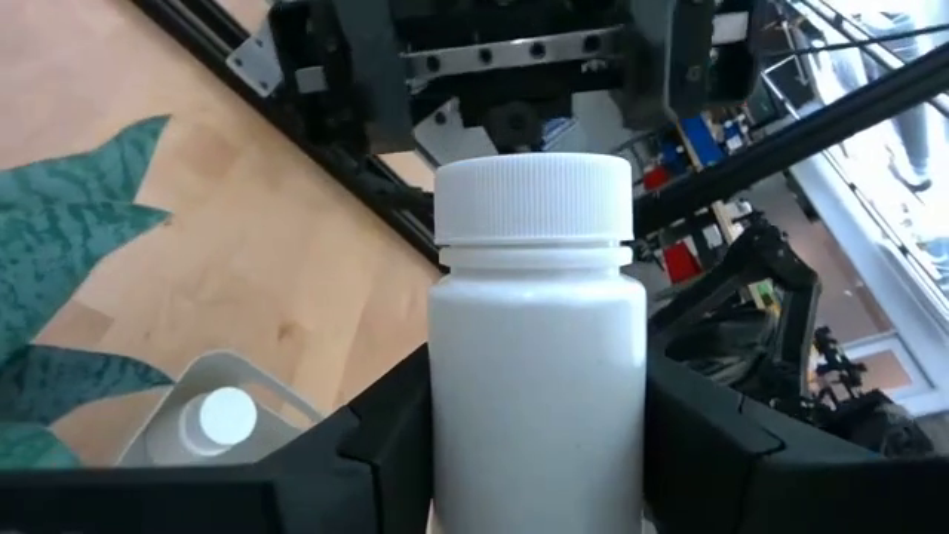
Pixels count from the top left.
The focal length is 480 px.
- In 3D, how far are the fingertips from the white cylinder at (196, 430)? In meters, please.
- Distance from the claw tips to the white cylinder at (196, 430) is estimated at 0.266 meters.
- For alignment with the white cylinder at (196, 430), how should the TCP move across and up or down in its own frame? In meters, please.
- To line the gripper up with the white cylinder at (196, 430) in its own frame, it should move 0.181 meters to the left and 0.133 meters down.
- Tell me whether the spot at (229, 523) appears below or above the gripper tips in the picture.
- In the picture, the spot at (229, 523) is below the gripper tips.
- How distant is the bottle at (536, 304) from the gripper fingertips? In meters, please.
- Distance from the fingertips to the bottle at (536, 304): 0.037 meters.
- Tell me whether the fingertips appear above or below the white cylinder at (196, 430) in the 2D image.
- In the 2D image, the fingertips are above the white cylinder at (196, 430).
